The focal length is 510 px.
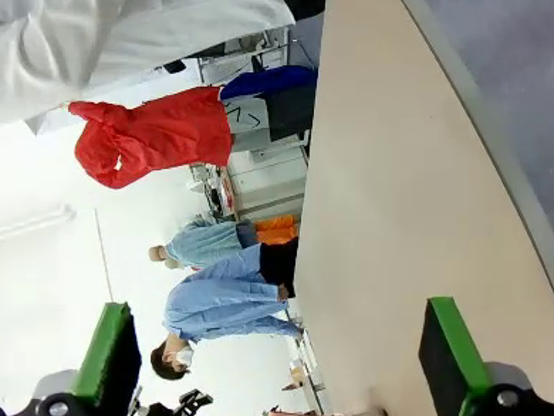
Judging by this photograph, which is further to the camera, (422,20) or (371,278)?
(371,278)

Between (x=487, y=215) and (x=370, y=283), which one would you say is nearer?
(x=487, y=215)

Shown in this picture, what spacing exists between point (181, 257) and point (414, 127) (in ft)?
13.105

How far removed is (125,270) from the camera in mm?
5121

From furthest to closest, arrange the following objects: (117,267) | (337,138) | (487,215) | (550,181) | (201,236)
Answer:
(117,267) → (201,236) → (550,181) → (337,138) → (487,215)

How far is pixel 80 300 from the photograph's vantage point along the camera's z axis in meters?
4.837

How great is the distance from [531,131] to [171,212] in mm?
4486

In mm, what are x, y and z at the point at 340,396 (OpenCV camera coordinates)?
(138, 421, 1089)

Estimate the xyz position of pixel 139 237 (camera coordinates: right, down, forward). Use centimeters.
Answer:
(-143.6, 32.1, 527.5)

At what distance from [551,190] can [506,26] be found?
0.499m

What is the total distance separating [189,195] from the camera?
5551mm

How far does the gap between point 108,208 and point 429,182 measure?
5.373 metres

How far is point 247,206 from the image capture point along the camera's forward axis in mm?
4561

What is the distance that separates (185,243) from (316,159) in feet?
12.066

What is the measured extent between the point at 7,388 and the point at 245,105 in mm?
3705

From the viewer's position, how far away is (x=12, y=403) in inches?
165.15

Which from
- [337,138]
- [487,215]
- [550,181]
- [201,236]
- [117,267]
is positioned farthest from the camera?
[117,267]

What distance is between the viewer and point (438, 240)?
0.363 meters

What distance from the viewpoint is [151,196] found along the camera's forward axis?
18.005 ft

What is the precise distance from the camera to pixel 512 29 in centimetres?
130.9

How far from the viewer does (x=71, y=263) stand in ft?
16.371

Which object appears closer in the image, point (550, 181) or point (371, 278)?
point (371, 278)

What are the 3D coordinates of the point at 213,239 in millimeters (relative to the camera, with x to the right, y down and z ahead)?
(-530, 264, 4302)
